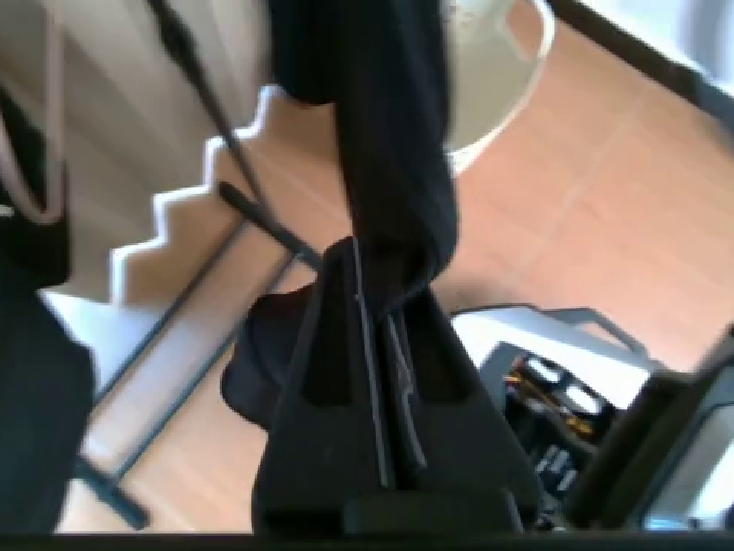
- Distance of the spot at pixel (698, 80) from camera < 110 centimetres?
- No.
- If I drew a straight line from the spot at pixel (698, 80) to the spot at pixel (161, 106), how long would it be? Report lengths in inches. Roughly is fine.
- ~52 inches.
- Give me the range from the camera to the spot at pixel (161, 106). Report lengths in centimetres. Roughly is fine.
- ~101 centimetres.
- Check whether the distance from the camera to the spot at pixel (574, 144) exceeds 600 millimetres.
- Yes.
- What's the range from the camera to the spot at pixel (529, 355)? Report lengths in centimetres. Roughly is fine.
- ~102 centimetres.
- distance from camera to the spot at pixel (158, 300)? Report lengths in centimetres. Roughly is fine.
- ~128 centimetres.
